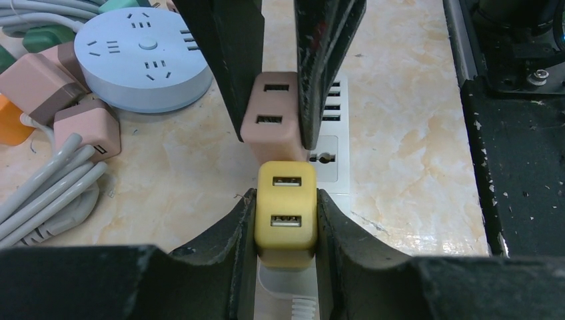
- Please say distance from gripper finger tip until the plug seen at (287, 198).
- I estimate 29 mm.
